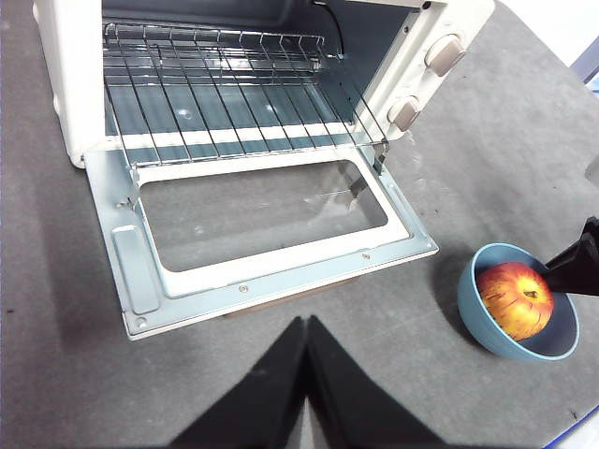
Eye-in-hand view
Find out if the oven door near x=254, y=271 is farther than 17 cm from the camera Yes.
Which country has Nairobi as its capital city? Nairobi is the capital city of Kenya.
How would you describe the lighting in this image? The scene is brightly lit, and the white surfaces are clearly visible.
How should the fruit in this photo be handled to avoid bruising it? Grip it gently.
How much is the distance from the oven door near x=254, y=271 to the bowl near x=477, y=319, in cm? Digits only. 21.9
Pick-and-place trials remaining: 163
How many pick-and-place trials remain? There are 163 pick-and-place trials remaining.
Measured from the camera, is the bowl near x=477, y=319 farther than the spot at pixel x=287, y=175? No.
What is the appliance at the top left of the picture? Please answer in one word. Oven
